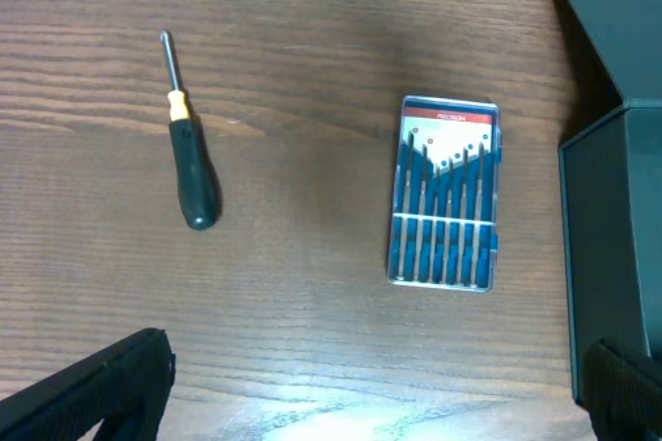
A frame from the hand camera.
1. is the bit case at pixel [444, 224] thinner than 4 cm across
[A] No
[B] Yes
A
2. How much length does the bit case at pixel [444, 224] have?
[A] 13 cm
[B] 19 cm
A
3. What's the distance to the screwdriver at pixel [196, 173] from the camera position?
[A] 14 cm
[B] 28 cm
B
